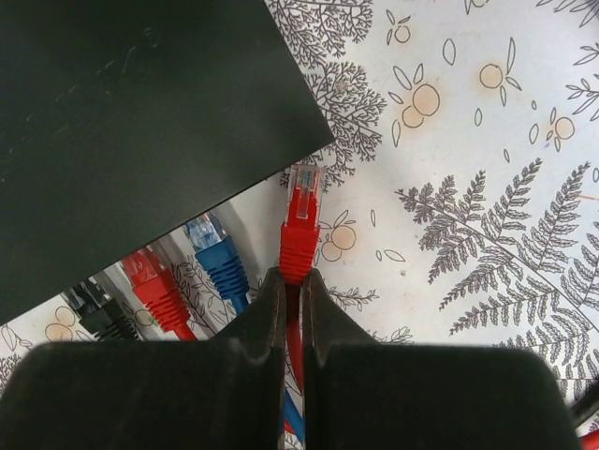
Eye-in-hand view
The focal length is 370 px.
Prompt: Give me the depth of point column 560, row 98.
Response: 5.2 inches.

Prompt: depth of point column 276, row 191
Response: Depth: 5.7 inches.

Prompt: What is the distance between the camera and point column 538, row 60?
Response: I'd say 5.1 inches.

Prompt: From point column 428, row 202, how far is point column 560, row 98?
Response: Roughly 2.3 inches.

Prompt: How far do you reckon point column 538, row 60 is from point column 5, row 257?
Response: My estimate is 8.0 inches.

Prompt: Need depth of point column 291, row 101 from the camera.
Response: Roughly 4.5 inches from the viewpoint.

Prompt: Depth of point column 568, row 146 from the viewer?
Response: Looks like 5.4 inches.

